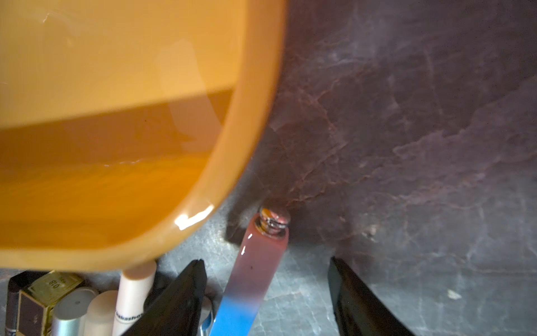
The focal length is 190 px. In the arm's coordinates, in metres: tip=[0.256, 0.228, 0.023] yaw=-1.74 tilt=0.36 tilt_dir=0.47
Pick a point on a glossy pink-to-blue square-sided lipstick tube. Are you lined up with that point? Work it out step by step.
Glossy pink-to-blue square-sided lipstick tube: at (256, 270)
Spot straight below the gripper: (266, 271)
Error right in the picture ≈ -0.004 m
Error up in the picture ≈ 0.004 m
Picture right, in the arm's axes = (cos(yaw), sin(yaw)) = (cos(-1.74), sin(-1.74)) = (-0.168, -0.986)
Picture up, in the arm's axes = (-sin(yaw), cos(yaw)) = (0.986, -0.168)
Move = error right × picture right + error up × picture up = -0.004 × (-0.168, -0.986) + 0.004 × (0.986, -0.168) = (0.005, 0.003) m
New position = tip + move = (0.256, 0.228) + (0.005, 0.003) = (0.261, 0.231) m
Distance to move = √(0.005² + 0.003²) = 0.006 m
Lined up (within 0.02 m)? 0.006 < 0.02, so yes
